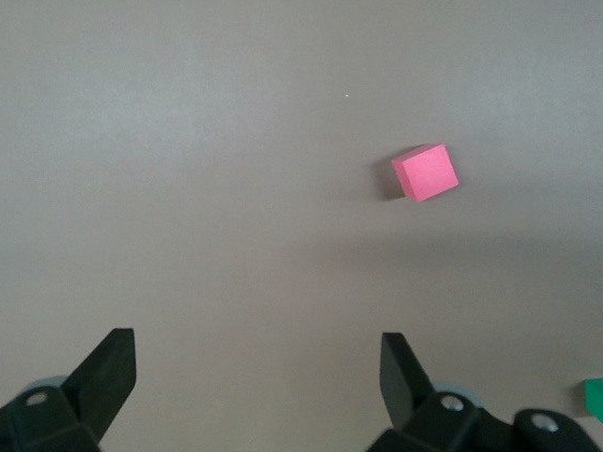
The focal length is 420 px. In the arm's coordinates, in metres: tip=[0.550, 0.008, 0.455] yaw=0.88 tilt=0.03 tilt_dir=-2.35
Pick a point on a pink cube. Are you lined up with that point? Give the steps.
Pink cube: pixel (424, 168)
Going straight down, the gripper lands at: (287, 213)
Gap right in the picture: about 0.183 m
Gap up in the picture: about 0.062 m
Picture right, in the arm's axes = (cos(yaw), sin(yaw)) = (cos(0.88), sin(0.88)) = (0.637, 0.771)
Picture up, in the arm's axes = (-sin(yaw), cos(yaw)) = (-0.771, 0.637)
Move = gap right * picture right + gap up * picture up = 0.183 * (0.637, 0.771) + 0.062 * (-0.771, 0.637) = (0.069, 0.181) m
Goal = tip + move = (0.550, 0.008) + (0.069, 0.181) = (0.619, 0.189) m
Distance to move = sqrt(0.069^2 + 0.181^2) = 0.194 m
Lined up (within 0.02 m)? 0.194 >= 0.02, so no
